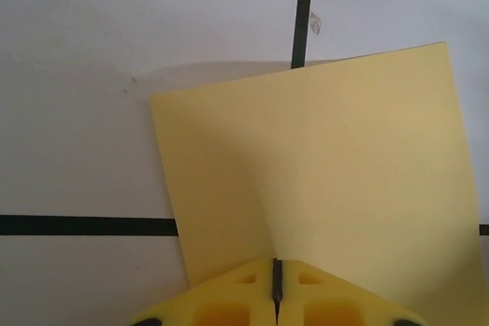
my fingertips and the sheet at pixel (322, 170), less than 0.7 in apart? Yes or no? No.
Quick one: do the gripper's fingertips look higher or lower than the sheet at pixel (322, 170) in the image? Lower.
